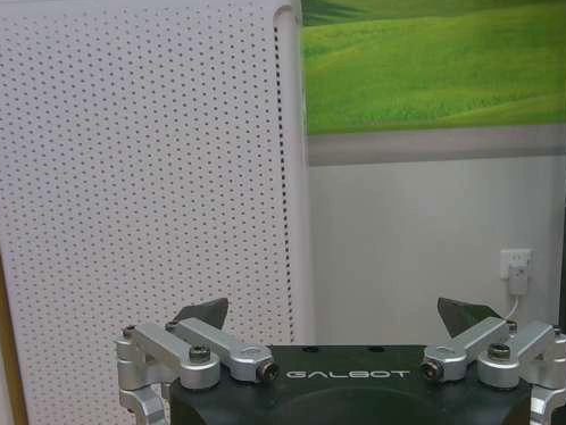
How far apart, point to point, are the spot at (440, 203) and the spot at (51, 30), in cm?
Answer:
About 97.6 centimetres, straight-line.
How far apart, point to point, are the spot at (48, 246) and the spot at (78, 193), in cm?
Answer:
About 11.6 centimetres, straight-line.
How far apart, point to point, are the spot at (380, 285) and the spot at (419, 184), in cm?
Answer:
About 31.1 centimetres, straight-line.
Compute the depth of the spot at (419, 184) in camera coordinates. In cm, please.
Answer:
It's 120.7 centimetres away.
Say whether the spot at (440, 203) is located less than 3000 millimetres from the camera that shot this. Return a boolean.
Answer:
True
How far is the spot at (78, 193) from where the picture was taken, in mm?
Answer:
The spot at (78, 193) sits about 796 millimetres away.
